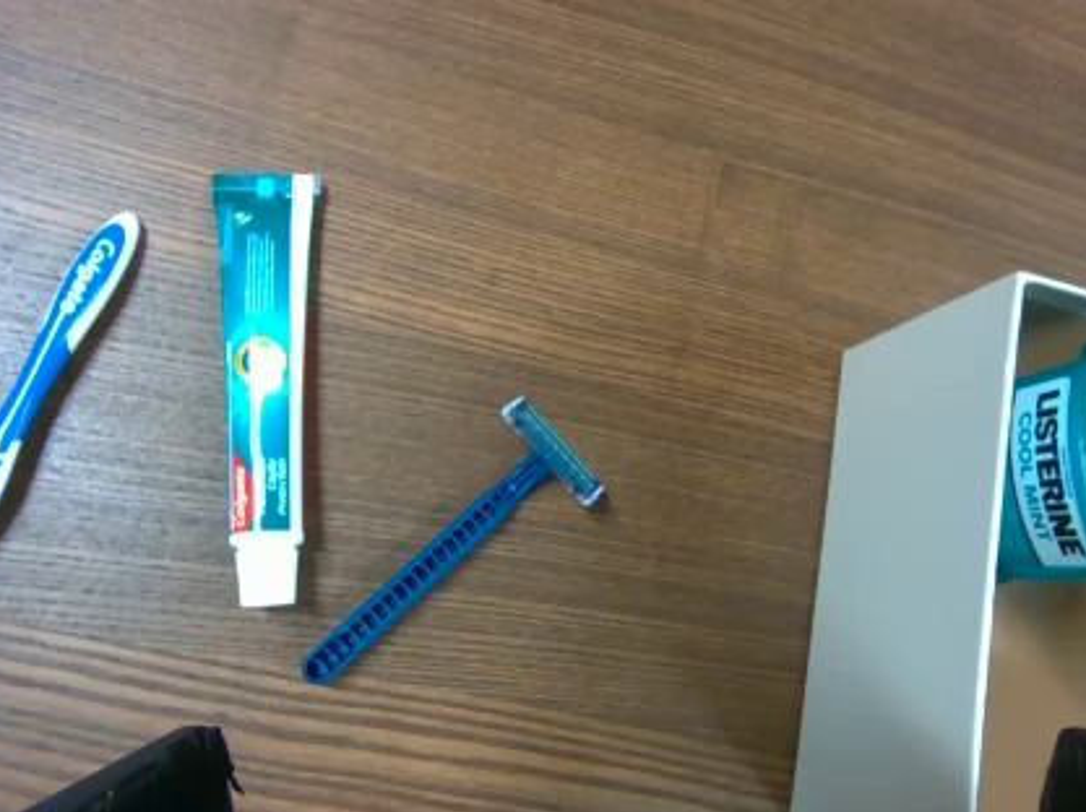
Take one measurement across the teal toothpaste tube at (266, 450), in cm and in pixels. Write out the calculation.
Physical span ≈ 14.1 cm
Endpoints: (266, 175), (266, 605)
Apparent span = 605 − 175 = 430 px
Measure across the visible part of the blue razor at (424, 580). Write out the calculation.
Physical span ≈ 10.9 cm
Endpoints: (322, 683), (563, 442)
Apparent span = √((563 − 322)² + (683 − 442)²) = 341 px
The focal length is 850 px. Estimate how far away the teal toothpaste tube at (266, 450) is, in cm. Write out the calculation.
Distance from the camera = focal length × physical span ÷ apparent span = 850 × 14.1 ÷ 430 = 27.9 cm
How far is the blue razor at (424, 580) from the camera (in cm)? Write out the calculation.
Distance from the camera = focal length × physical span ÷ apparent span = 850 × 10.9 ÷ 341 = 27.2 cm
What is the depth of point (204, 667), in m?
0.264
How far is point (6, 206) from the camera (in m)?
0.263
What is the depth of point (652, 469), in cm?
31.4
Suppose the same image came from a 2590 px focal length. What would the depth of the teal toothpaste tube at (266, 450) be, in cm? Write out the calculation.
Distance from the camera = focal length × physical span ÷ apparent span = 2590 × 14.1 ÷ 430 = 84.9 cm
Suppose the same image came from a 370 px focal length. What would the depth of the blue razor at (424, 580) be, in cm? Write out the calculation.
Distance from the camera = focal length × physical span ÷ apparent span = 370 × 10.9 ÷ 341 = 11.8 cm
